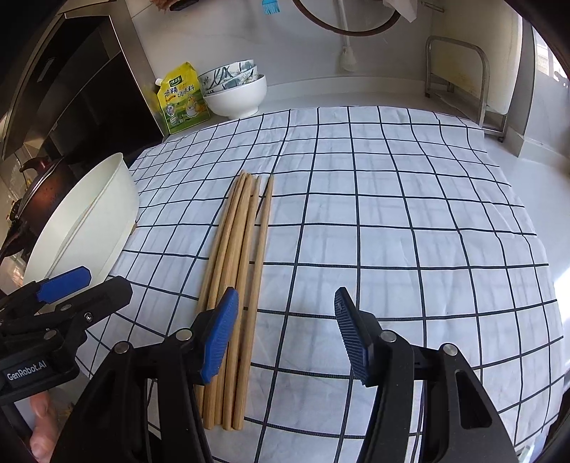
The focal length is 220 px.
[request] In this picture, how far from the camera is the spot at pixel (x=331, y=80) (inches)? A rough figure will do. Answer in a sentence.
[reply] The distance from the camera to the spot at pixel (x=331, y=80) is 15 inches.
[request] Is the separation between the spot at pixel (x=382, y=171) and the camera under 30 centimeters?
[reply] yes
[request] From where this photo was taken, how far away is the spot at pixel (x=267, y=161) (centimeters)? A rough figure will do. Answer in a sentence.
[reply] Relative to the camera, the spot at pixel (x=267, y=161) sits at a depth of 26 centimeters.
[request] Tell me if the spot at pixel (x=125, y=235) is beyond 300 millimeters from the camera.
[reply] no
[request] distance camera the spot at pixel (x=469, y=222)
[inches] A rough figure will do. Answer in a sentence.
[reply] Measured from the camera, the spot at pixel (x=469, y=222) is 6 inches away.
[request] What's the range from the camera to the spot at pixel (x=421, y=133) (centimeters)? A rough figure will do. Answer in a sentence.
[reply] The spot at pixel (x=421, y=133) is at a depth of 24 centimeters.
